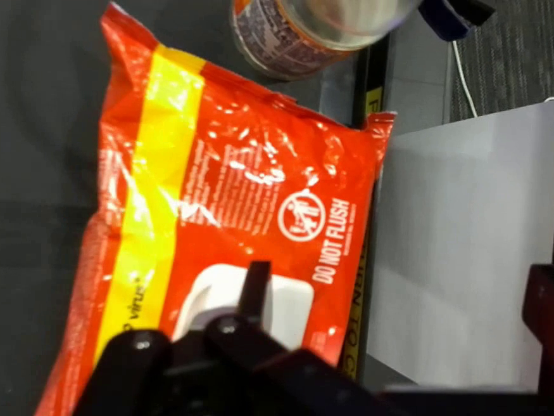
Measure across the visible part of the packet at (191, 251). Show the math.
Physical size ≈ 12.9 cm
Edge pixels: (84, 232), (354, 280)
Size in pixels = √((354 − 84)² + (280 − 232)²) = 274 px
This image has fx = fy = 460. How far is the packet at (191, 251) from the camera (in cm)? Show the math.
Distance from the camera = focal length × physical size ÷ size in pixels = 460 × 12.9 ÷ 274 = 21.7 cm
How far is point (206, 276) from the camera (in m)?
0.203
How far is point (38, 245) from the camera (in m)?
0.223
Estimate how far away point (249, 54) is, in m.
0.247
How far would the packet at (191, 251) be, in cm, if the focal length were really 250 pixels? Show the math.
Distance from the camera = focal length × physical size ÷ size in pixels = 250 × 12.9 ÷ 274 = 11.8 cm
